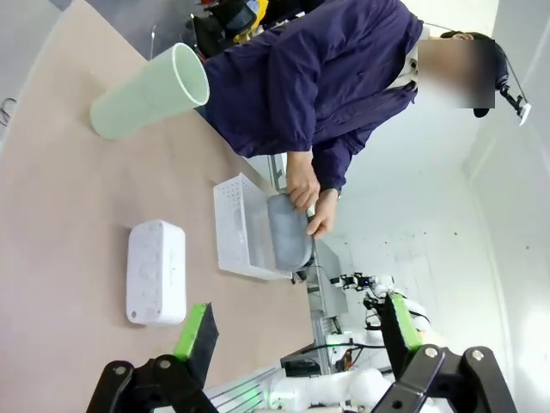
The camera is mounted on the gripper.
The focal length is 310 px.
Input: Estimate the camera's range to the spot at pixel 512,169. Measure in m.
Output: 2.250 metres
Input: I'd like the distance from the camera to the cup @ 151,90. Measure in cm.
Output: 33.6 centimetres
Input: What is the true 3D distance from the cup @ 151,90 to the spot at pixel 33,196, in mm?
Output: 187 millimetres
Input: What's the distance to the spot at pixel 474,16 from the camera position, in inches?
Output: 82.6 inches
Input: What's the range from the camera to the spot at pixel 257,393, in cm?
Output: 90.2 centimetres
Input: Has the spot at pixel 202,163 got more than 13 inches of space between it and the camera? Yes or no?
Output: Yes
